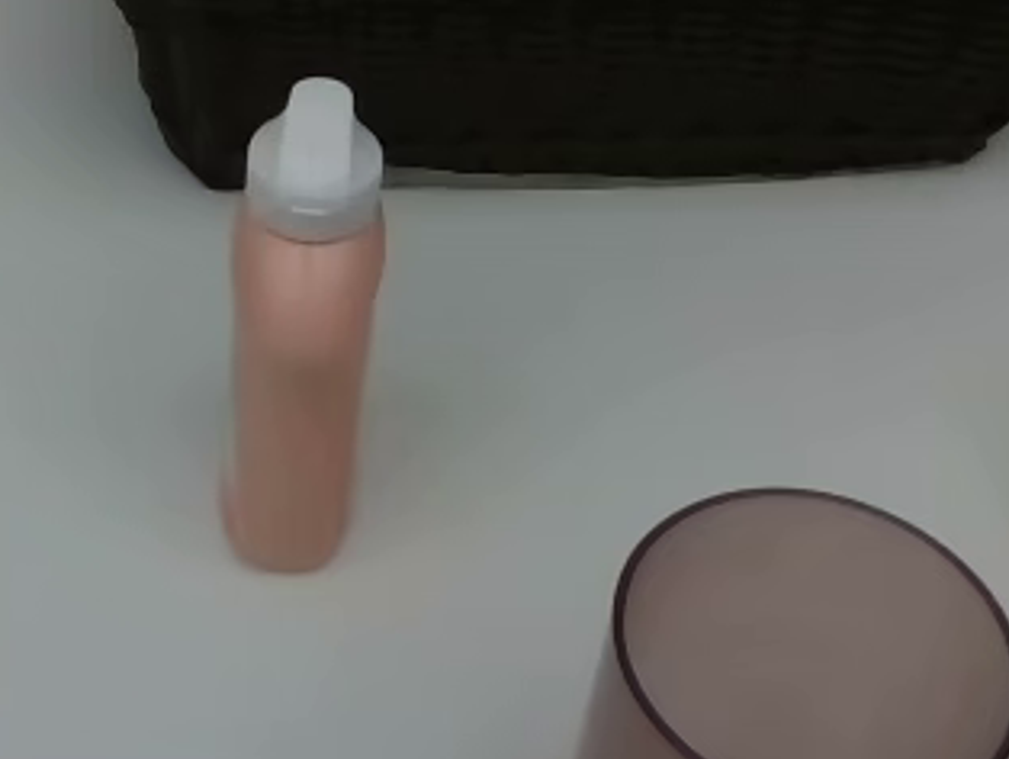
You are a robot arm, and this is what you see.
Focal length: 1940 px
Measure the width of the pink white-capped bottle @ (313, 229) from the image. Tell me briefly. I'd put it at 29 millimetres.
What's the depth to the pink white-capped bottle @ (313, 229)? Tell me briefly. It's roughly 397 millimetres from the lens.
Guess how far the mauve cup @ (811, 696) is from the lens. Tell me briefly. Estimated at 392 millimetres.
